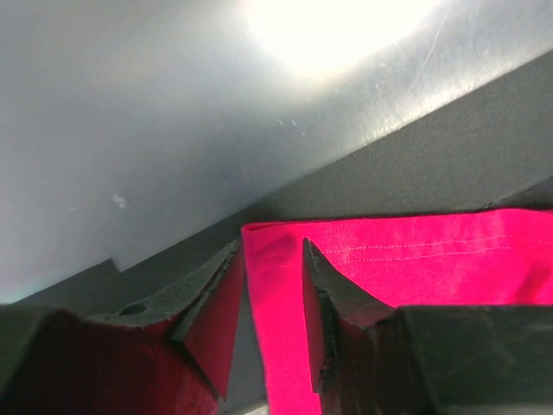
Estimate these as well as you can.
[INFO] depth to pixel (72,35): 14 centimeters
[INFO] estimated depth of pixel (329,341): 6 centimeters
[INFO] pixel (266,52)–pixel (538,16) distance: 11 centimeters
